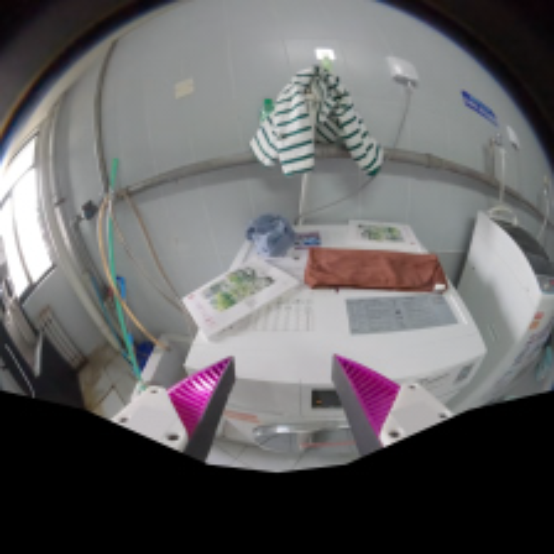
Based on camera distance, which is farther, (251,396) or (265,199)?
(265,199)

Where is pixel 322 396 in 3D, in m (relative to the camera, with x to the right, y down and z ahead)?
(0.074, 0.198, 0.310)

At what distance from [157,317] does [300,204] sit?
49.09 inches

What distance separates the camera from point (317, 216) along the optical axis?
0.775 metres

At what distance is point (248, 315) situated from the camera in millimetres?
424

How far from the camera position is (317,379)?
0.298 meters

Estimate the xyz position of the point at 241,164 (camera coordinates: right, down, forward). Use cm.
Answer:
(-11.8, -36.6, 63.5)

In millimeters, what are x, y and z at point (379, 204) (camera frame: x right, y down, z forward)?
(378, -267, 706)

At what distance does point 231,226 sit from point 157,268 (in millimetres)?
537

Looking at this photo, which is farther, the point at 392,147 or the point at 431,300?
the point at 392,147

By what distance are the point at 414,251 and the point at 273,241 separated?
16.78 inches

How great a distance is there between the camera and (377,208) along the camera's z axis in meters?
0.719

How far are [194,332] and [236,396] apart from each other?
1075 mm

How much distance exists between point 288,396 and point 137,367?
1044mm

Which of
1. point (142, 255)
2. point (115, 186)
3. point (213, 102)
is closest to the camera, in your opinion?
point (213, 102)

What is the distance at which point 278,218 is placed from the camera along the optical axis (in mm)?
725

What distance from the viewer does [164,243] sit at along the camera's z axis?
37.56 inches

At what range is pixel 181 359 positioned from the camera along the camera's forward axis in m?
1.403

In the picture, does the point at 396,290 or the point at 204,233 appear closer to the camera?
the point at 396,290

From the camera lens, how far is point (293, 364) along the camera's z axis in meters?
0.327

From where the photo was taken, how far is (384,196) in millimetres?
685

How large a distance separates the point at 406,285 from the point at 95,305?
2.173 meters

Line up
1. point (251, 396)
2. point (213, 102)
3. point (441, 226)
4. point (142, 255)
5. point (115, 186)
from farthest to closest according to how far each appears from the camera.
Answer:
point (142, 255), point (115, 186), point (441, 226), point (213, 102), point (251, 396)
